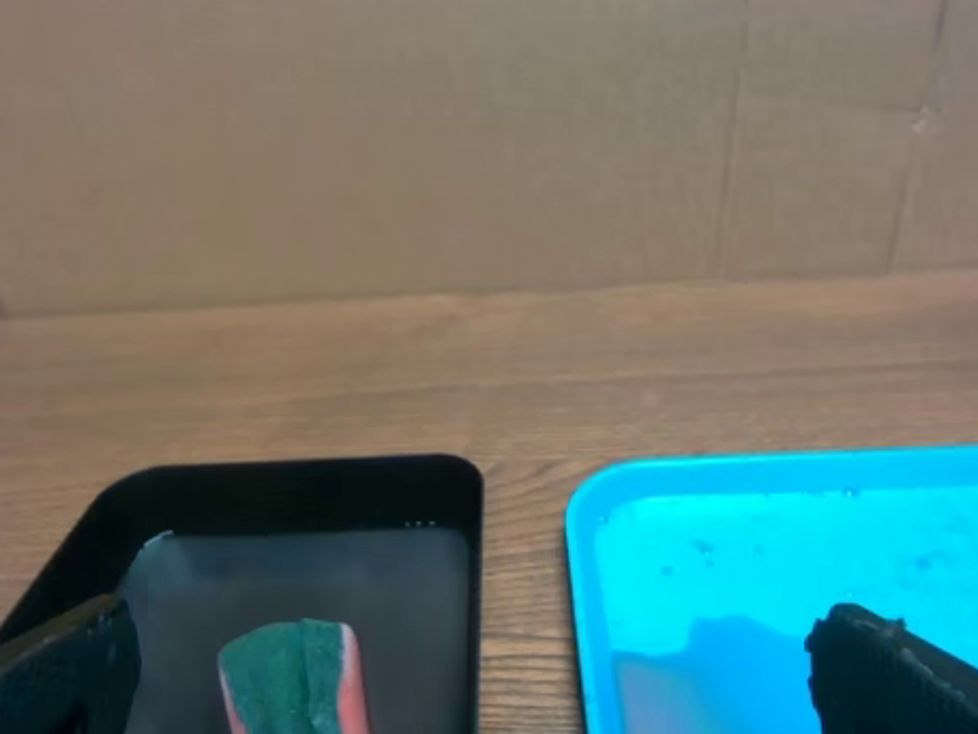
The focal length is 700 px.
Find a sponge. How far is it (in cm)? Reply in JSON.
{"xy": [290, 664], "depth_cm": 25.5}
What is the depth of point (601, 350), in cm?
50.9
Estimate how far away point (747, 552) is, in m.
0.32
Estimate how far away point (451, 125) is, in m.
0.56
